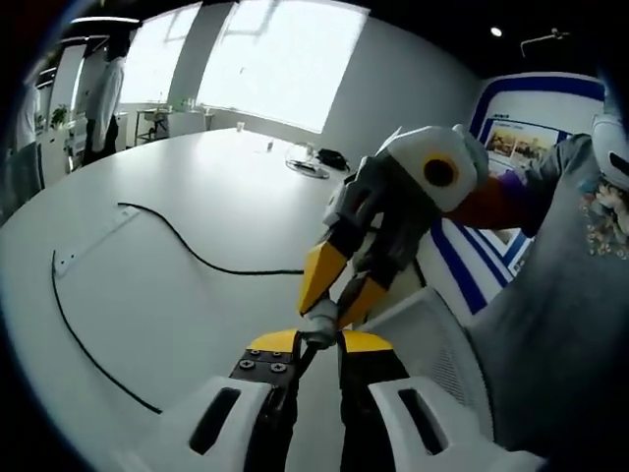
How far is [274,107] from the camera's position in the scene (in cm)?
204.3

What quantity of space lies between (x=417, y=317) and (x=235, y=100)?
2.816 meters

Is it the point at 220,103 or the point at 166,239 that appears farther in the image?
the point at 220,103

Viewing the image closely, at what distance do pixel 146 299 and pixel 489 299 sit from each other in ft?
5.360

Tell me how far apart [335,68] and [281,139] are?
1.045m

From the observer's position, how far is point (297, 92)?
191.5 cm

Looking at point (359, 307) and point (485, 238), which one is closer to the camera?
point (359, 307)

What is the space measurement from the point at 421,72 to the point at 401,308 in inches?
95.47

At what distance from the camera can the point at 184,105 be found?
2.105 metres

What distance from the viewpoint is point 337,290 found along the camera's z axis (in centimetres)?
42.9

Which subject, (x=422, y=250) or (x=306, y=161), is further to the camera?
(x=422, y=250)

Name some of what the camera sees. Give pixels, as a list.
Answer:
- cable [310, 355]

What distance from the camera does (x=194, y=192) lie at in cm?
56.0

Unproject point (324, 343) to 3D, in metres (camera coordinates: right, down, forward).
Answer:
(0.004, 0.061, 0.109)

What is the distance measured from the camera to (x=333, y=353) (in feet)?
0.999

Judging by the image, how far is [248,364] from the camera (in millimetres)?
73

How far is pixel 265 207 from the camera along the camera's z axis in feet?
2.058

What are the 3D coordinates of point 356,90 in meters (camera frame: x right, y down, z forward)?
(0.401, -1.545, 1.773)
